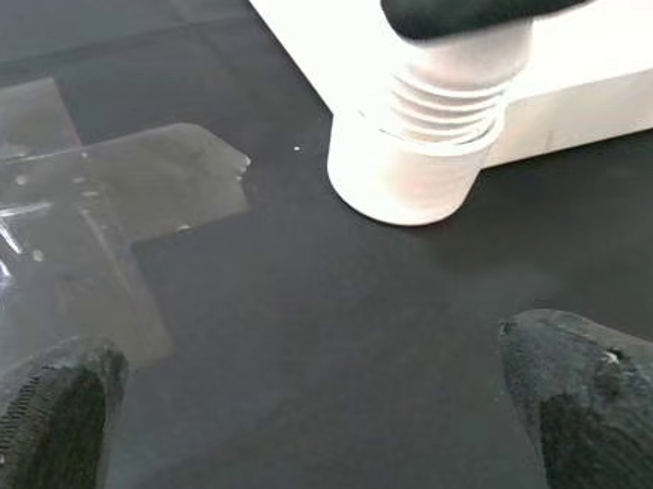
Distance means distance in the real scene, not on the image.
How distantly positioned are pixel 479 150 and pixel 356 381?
89 millimetres

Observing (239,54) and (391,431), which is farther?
(239,54)

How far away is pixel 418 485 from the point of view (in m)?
0.185

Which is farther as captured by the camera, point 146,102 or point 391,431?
point 146,102

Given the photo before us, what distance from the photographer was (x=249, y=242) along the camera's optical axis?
0.229 meters

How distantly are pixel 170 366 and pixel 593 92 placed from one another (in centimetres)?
19.8

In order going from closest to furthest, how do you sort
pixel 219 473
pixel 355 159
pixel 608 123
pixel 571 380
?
pixel 571 380, pixel 219 473, pixel 355 159, pixel 608 123

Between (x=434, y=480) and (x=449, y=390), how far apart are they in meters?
0.031

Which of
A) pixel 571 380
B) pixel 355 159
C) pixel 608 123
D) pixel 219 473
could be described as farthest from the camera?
pixel 608 123

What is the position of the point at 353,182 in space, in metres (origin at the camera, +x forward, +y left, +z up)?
(0.235, -0.010, 0.024)

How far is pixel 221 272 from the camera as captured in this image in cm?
21.9

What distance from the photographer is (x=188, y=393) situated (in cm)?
18.9

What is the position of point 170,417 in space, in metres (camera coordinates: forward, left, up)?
(0.184, 0.048, -0.054)

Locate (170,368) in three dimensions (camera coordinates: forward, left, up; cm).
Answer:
(19.3, 5.0, -4.0)

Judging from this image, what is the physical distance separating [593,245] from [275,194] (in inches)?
5.15

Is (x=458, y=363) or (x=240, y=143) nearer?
(x=458, y=363)

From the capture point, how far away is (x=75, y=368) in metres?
0.075

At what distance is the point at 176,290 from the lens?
0.694ft

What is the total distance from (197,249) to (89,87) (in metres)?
0.103

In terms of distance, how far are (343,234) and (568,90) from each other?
105 mm

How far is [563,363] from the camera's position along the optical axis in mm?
82

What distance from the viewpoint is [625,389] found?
0.071 m

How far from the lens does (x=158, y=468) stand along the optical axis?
17.3 cm
